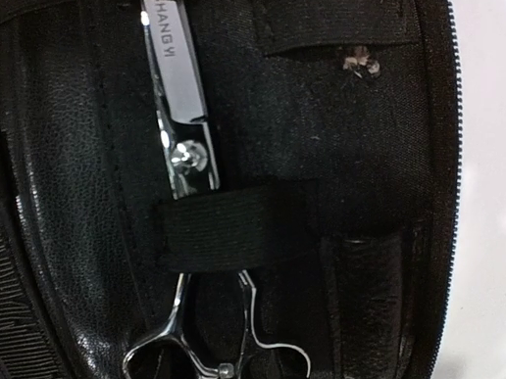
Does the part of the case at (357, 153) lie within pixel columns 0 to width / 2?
No

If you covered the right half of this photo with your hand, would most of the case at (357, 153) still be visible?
No

